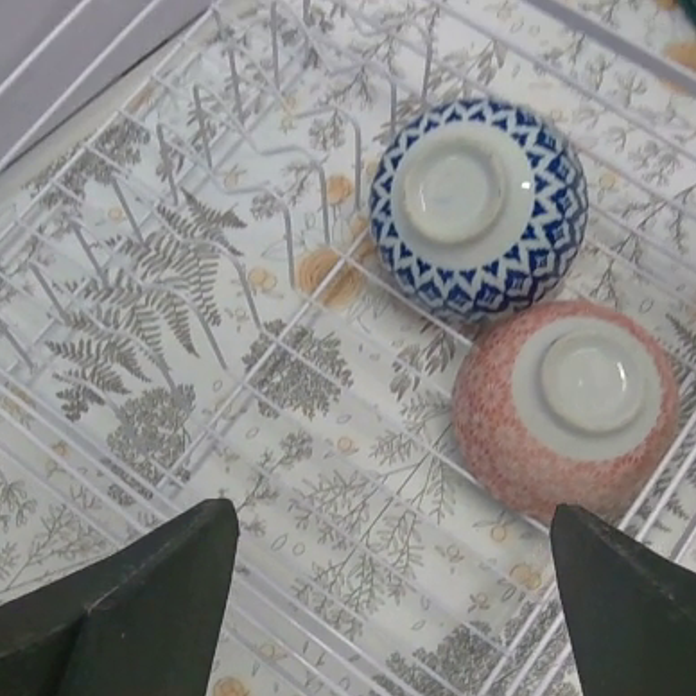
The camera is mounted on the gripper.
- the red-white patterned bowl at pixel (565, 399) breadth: 10.4 centimeters
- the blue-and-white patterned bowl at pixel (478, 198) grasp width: 10.5 centimeters
